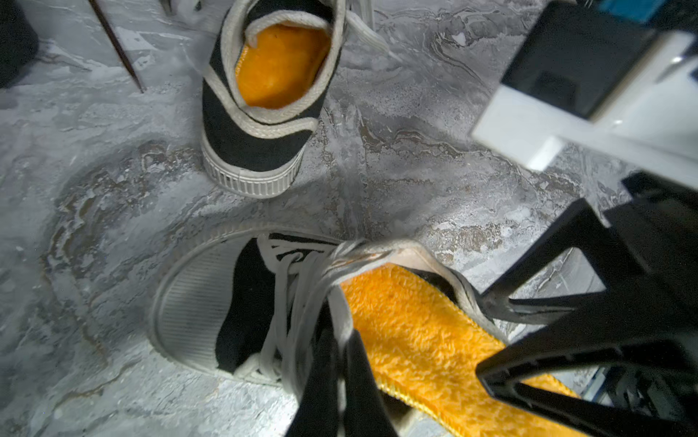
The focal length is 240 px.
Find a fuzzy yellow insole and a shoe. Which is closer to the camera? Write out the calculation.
Fuzzy yellow insole: at (427, 346), depth ≈ 13.5 cm
Shoe: at (270, 69), depth ≈ 17.5 cm
Depths: 13.5 < 17.5
Answer: fuzzy yellow insole
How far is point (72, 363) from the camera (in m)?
0.154
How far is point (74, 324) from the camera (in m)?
0.158
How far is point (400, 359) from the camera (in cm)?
12.9
